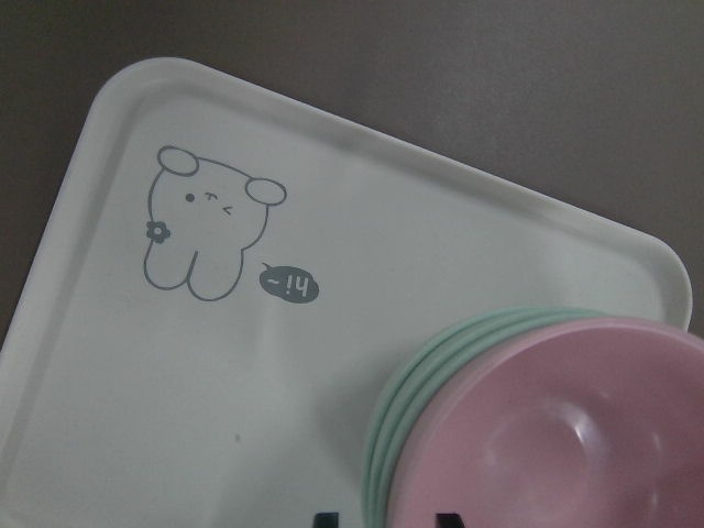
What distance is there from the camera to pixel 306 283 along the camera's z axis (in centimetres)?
24.1

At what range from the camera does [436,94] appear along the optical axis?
0.846 feet

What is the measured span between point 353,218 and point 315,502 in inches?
5.29

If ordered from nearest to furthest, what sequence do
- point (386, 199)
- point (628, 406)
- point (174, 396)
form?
point (628, 406)
point (174, 396)
point (386, 199)

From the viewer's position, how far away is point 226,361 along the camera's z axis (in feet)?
0.764

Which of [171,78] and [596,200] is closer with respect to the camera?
[171,78]

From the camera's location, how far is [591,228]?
268 millimetres

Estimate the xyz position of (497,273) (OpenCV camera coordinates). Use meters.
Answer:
(0.074, 0.003, 0.259)

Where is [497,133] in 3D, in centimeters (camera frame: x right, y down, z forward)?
(7.5, -6.9, 26.3)

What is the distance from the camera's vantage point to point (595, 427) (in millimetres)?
214

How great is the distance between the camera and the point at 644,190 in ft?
0.915

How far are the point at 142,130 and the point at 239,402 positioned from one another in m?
0.130

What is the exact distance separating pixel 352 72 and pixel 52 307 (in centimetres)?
17.4

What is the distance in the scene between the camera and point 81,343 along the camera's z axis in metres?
0.222

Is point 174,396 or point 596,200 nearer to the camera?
point 174,396

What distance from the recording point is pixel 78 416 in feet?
0.722

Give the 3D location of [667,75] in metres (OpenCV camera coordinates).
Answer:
(0.176, -0.107, 0.284)

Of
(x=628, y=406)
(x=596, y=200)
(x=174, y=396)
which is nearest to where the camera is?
(x=628, y=406)

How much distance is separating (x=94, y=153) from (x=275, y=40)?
0.098 meters

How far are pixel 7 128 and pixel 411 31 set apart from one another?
192 mm

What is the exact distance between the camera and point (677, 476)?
0.205 m

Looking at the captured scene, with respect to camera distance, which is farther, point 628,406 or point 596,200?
point 596,200

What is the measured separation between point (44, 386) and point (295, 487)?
0.118m
